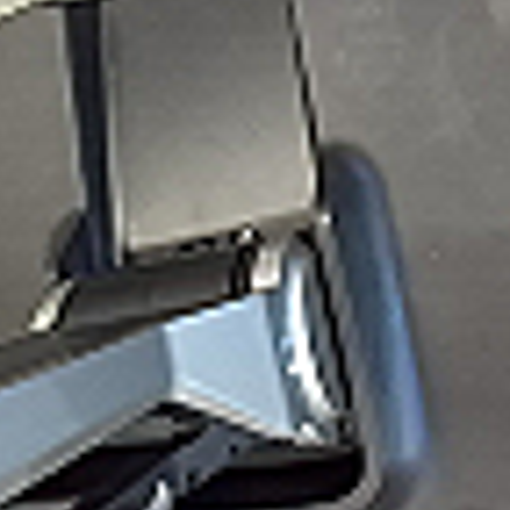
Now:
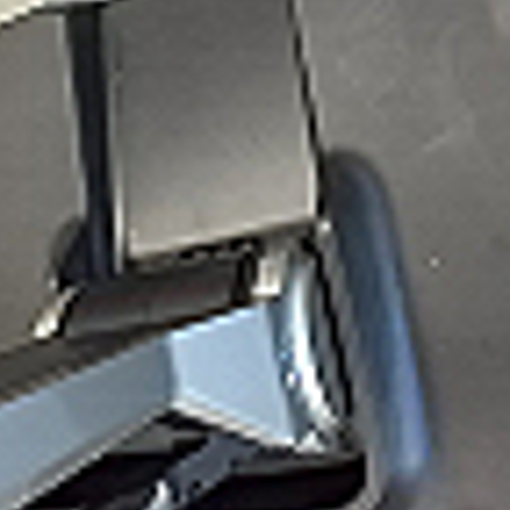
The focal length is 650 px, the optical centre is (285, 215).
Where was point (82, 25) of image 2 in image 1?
[81, 17]
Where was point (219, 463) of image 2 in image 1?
[217, 455]
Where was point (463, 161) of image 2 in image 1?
[461, 155]
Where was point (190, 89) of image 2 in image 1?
[189, 84]
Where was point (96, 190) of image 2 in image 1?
[96, 184]
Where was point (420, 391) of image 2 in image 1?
[418, 384]
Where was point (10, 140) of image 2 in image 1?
[9, 134]
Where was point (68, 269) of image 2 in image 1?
[67, 261]
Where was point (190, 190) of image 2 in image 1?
[189, 184]
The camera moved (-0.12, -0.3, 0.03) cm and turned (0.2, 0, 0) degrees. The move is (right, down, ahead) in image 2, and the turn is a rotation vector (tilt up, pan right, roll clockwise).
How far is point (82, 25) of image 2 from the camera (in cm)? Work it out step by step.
Match in image 1: (81, 17)
Lens distortion: small
With the camera's turn undone = (81, 17) rotated by (-0.2, 0, 0) degrees = (81, 19)
Disparity in y = 19 - 25 = -6 px, too small to triangulate
Depth by eye: about 54.3 cm
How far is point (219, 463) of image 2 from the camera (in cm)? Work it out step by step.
Match in image 1: (217, 455)
Lens distortion: small
With the camera's turn undone = (217, 455) rotated by (-0.2, 0, 0) degrees = (217, 458)
Disparity in y = 458 - 463 = -5 px, too small to triangulate
Depth by eye: about 32.7 cm
